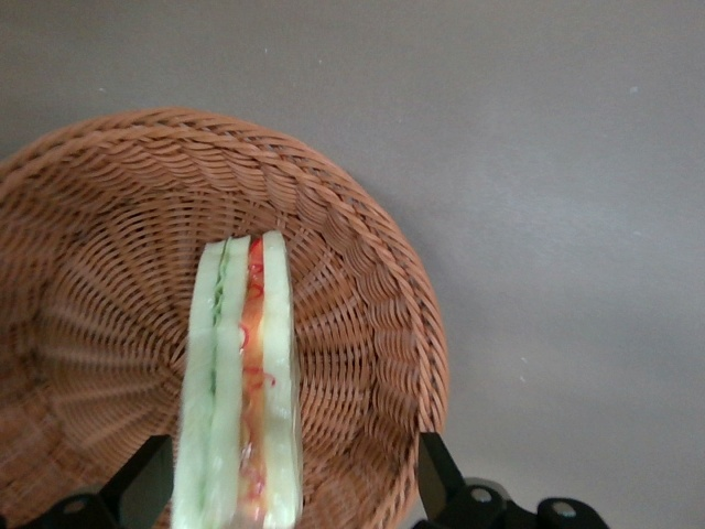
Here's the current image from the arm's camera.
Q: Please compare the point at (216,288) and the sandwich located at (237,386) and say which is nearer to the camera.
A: sandwich located at (237,386)
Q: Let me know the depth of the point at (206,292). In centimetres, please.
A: 21.2
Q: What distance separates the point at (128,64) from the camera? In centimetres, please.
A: 25.7
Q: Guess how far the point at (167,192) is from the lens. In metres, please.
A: 0.254
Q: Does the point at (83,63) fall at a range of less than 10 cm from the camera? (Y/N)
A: N
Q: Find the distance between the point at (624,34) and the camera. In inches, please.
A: 10.1
